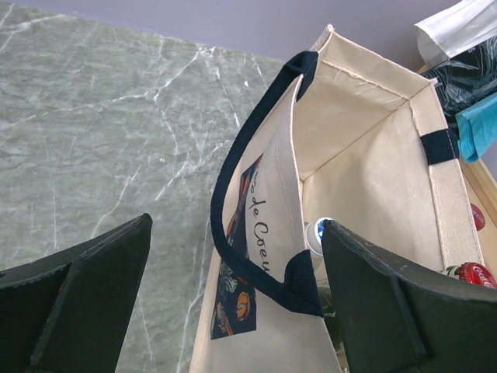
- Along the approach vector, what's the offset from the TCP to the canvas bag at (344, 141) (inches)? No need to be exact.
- 10 inches forward.
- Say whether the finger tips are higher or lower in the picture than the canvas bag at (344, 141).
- Lower.
